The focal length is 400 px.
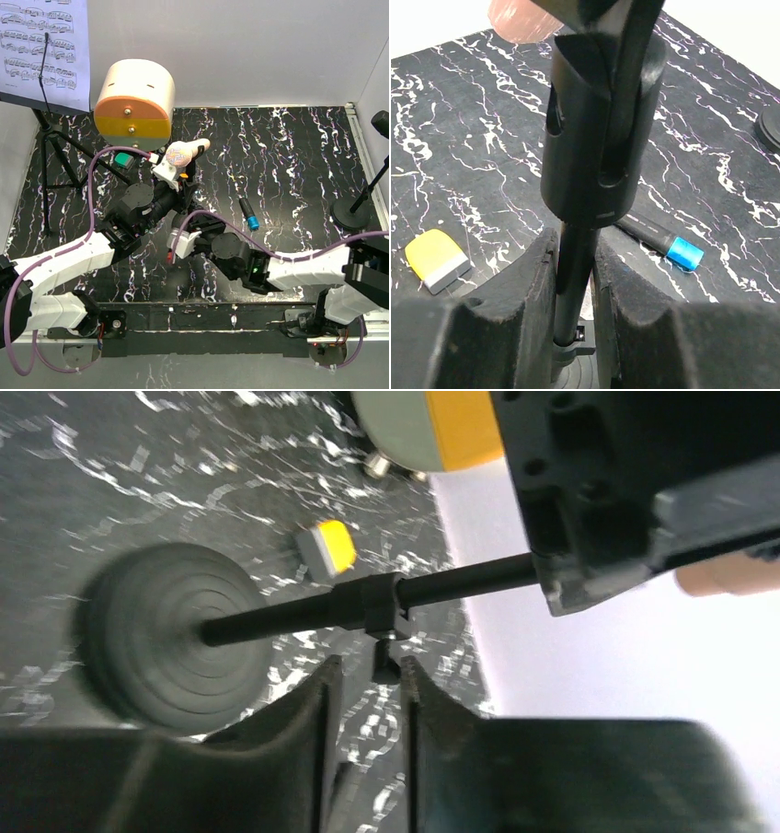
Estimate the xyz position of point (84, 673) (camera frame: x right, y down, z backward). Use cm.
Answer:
(-14.6, 2.7, -18.9)

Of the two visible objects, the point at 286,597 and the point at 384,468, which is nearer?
the point at 286,597

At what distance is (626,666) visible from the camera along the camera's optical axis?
62.2cm

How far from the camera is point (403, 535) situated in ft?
1.68

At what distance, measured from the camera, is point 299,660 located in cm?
31.5

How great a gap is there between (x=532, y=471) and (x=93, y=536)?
220mm

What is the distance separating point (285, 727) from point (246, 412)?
11.96 inches

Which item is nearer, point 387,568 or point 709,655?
point 387,568

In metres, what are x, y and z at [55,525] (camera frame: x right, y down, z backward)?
(-0.160, -0.043, -0.188)

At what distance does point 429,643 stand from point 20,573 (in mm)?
416

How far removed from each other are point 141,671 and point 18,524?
8.6cm

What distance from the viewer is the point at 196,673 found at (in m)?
0.24

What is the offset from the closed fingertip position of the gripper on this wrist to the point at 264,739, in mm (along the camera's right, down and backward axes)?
(-15, 5, 78)

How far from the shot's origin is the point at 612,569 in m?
0.06

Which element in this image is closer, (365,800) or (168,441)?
(168,441)

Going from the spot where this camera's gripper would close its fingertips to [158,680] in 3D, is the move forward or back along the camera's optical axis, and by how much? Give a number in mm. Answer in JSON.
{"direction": "forward", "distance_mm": 67}

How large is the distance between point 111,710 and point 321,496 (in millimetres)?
250

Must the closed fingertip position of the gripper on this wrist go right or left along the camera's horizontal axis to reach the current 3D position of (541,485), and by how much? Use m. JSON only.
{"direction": "right", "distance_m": 0.035}

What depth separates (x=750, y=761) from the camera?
1.954 feet

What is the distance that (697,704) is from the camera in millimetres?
599

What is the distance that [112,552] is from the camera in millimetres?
208

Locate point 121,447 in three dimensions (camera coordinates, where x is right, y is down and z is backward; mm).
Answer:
(-151, -94, -220)

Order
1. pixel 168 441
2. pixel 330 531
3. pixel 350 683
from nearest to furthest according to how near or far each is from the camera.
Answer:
pixel 168 441 < pixel 330 531 < pixel 350 683

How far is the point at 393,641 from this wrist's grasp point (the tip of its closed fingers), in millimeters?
18

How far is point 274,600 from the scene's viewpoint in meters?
0.30

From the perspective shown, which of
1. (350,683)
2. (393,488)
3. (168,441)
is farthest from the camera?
(393,488)

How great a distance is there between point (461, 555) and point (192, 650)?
1.636 feet
